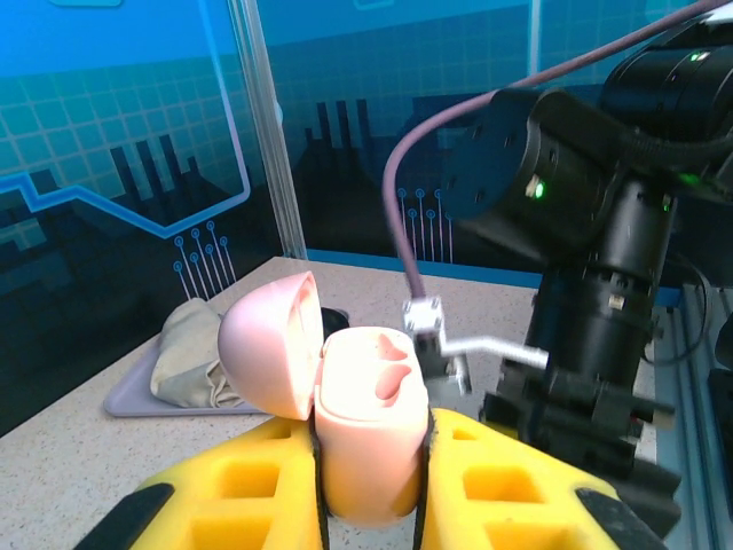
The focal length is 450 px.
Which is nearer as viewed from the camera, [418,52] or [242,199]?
[418,52]

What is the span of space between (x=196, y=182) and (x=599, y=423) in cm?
74.7

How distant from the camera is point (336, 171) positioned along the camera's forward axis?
2.888 feet

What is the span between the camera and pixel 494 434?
0.081 metres

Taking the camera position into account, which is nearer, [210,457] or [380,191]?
[210,457]

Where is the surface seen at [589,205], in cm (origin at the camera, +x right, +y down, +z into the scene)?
(10.1, -3.1, 20.0)

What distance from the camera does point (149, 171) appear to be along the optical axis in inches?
27.53

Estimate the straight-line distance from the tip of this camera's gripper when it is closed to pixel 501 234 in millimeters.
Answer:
134

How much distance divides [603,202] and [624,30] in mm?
513

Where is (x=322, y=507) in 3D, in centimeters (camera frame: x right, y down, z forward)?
(-0.8, 4.3, 8.2)

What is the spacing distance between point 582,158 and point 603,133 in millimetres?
14

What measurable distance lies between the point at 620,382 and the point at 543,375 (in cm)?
4.1

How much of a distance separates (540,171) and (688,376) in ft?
1.535

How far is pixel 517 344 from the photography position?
59.1 cm

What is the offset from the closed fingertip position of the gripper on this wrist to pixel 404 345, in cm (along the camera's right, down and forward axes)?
(0.7, -1.9, 0.0)

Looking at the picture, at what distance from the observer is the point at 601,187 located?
0.203 m

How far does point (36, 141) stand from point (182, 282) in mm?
298

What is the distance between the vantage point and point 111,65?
632 mm

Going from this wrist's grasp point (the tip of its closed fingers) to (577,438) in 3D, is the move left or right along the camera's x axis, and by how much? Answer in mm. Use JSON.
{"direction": "right", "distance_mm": 89}

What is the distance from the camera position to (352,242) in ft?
3.085

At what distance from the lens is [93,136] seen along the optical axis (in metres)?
0.621

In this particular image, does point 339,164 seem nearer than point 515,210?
No

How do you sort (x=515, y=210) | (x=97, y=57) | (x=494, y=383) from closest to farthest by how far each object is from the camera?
(x=515, y=210) < (x=494, y=383) < (x=97, y=57)

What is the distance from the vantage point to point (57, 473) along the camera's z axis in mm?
489

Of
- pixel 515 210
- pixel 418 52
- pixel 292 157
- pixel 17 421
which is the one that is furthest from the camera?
pixel 292 157

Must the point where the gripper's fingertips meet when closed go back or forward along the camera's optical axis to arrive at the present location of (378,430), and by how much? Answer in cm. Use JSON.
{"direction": "back", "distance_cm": 2.3}

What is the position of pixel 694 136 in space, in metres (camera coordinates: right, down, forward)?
(0.147, -0.062, 0.198)
